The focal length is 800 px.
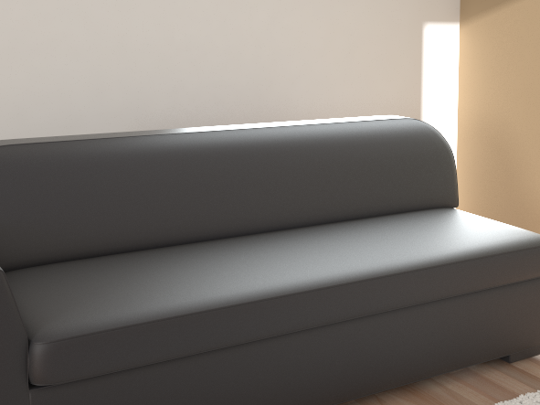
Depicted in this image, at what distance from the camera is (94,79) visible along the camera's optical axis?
3.74m

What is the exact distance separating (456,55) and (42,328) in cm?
337

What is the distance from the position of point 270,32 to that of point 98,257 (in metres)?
1.83

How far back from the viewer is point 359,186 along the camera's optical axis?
334 centimetres

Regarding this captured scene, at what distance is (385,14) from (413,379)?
2.33m

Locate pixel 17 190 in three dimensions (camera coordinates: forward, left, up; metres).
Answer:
(2.71, 0.83, 0.04)

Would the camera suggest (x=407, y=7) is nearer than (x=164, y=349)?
No

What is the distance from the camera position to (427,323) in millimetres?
2852

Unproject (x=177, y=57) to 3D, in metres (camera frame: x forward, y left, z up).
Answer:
(3.93, 0.46, 0.71)

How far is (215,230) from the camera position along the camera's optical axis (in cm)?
299

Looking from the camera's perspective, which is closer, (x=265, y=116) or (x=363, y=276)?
(x=363, y=276)

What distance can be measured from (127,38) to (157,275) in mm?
1577

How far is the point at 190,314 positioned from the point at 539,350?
1.54m

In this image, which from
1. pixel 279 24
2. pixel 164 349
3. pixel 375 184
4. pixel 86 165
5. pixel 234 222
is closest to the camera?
pixel 164 349

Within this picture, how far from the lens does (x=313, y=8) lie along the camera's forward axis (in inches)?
168

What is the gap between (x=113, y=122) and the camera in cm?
383

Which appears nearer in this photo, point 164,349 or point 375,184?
point 164,349

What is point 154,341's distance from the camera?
230 centimetres

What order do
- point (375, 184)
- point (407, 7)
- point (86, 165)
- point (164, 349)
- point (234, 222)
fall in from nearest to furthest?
point (164, 349), point (86, 165), point (234, 222), point (375, 184), point (407, 7)

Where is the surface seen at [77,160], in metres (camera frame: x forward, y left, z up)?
(2.84, 0.67, 0.15)

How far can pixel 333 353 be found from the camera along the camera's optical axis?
105 inches

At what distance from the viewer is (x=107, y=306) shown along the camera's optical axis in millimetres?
2338

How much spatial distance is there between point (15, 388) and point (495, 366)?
1.79 m
